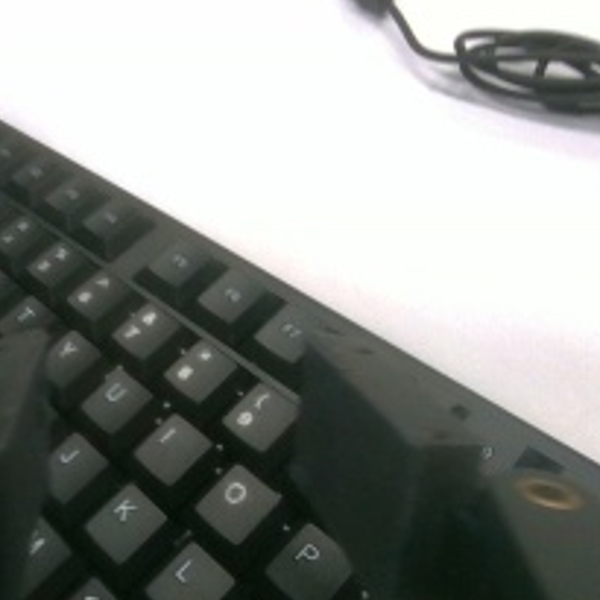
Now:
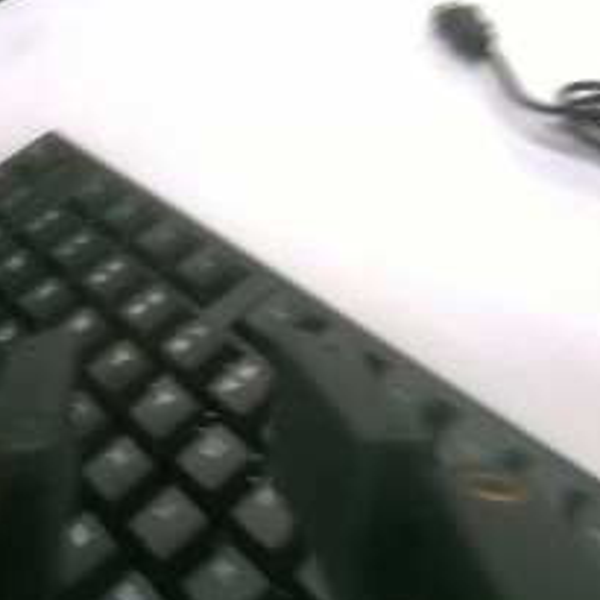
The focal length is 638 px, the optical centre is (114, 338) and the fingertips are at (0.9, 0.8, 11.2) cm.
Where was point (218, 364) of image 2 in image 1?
[173, 351]
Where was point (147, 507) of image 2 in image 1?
[104, 508]
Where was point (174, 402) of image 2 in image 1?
[126, 394]
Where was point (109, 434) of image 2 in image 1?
[61, 432]
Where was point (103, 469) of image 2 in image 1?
[56, 469]
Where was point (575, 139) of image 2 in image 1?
[470, 84]
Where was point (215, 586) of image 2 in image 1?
[178, 589]
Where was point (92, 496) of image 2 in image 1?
[45, 499]
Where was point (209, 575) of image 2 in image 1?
[172, 577]
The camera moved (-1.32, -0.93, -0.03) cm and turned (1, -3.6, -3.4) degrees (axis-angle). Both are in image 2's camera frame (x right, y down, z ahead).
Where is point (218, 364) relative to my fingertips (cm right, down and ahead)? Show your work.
Match in image 1: (173, 351)
Lens distortion: small
With the camera's turn undone = (173, 351) rotated by (-1, 3.6, 3.4) degrees = (213, 367)
Shift in x = 213 - 218 = -5 px, too small to triangulate
Estimated depth: about 16.5 cm
Right of the camera = (x - centre x) * depth / focal length = (218 - 114) * 16.5 / 638 = 2.7 cm
Down from the camera = (y - centre y) * depth / focal length = (364 - 338) * 16.5 / 638 = 0.7 cm
From the fingertips = (right, down, depth) - fingertips = (2.7, 0.7, 16.5) - (0.9, 0.8, 11.2) = (1.8, -0.1, 5.3) cm
Between the fingers? no
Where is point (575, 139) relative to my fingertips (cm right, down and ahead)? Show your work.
Match in image 1: (470, 84)
Lens distortion: small
With the camera's turn undone = (470, 84) rotated by (-1, 3.6, 3.4) degrees = (537, 111)
Shift in x = 537 - 575 = -38 px
Pixels from centre = 537 - 114 = 423 px
Depth = (focal length * move right - pixels from centre * move ahead) / shift = (638 * (-1.32) - 423 * (-0.03)) / (-38) = (-842.16 - (-12.69)) / (-38) = -829.47 / (-38) = 21.8 cm
Right of the camera: about 15.9 cm
Down from the camera: about -6.9 cm
From the fingertips = (right, down, depth) - fingertips = (15.9, -6.9, 21.8) - (0.9, 0.8, 11.2) = (15.0, -7.7, 10.6) cm
Between the fingers? no
